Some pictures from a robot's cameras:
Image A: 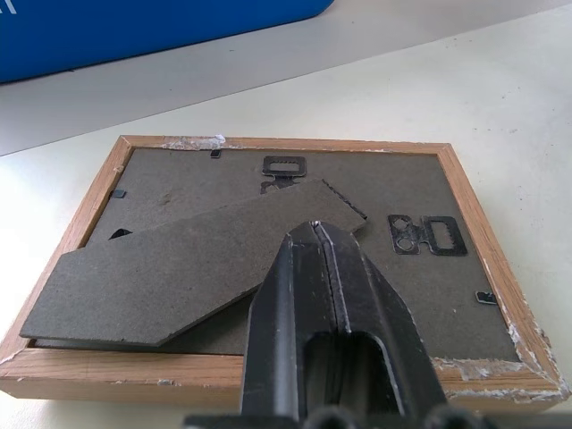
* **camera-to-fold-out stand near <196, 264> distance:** 4.5 inches.
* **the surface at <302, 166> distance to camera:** 6.5 inches.
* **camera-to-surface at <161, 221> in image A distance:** 5.5 inches.
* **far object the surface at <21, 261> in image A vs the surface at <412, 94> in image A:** The surface at <412, 94> in image A.
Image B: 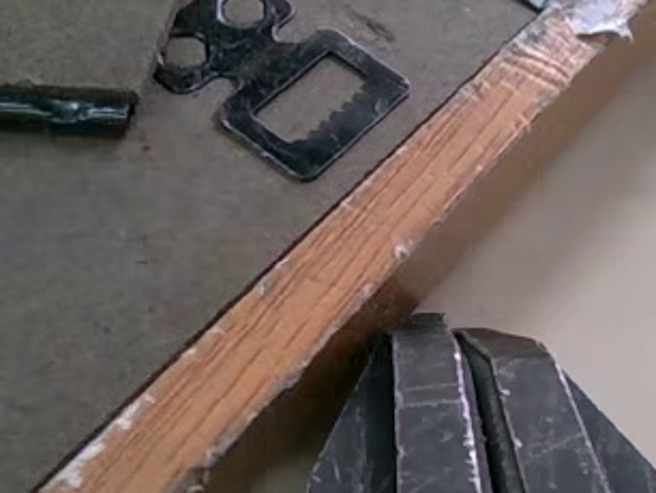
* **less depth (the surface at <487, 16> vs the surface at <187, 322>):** The surface at <187, 322>.
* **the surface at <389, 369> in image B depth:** 3.4 inches.
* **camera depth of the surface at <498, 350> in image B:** 3.5 inches.
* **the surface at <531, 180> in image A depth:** 7.5 inches.
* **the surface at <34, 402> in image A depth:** 4.3 inches.
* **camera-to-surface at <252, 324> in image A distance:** 2.5 inches.
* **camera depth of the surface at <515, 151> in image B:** 4.0 inches.
